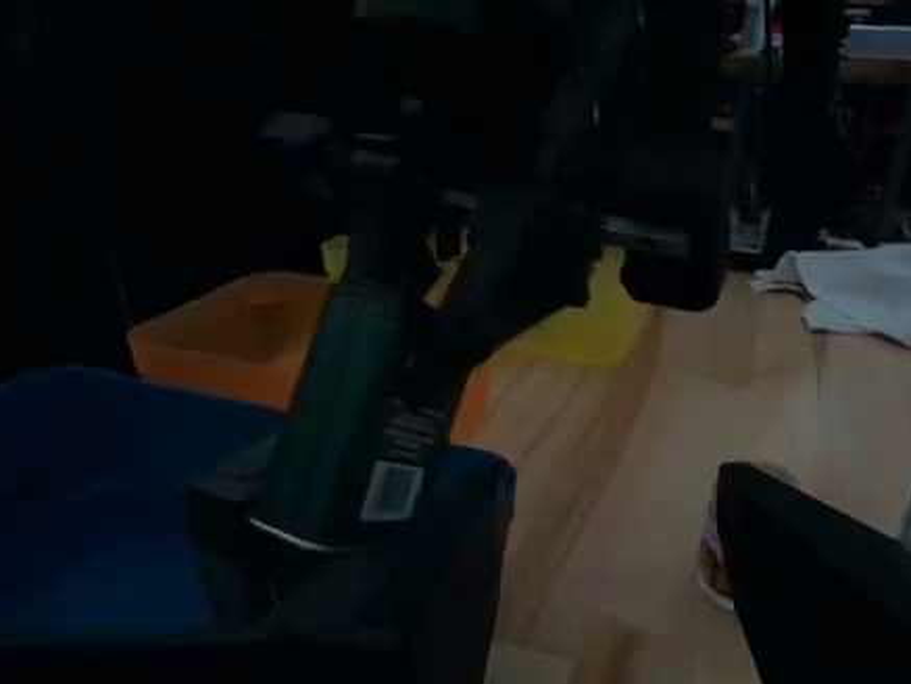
[request] How far does the arm still need to advance before the fingertips are even with the green canister at pixel 347,426? Reply in plain English.
[reply] To be level with the green canister at pixel 347,426, the gripper must still advance 92 millimetres.
[request] How should I move, left or right, to get my gripper in line with the green canister at pixel 347,426? Reply in plain English.
[reply] To center on the green canister at pixel 347,426, the arm must translate left.
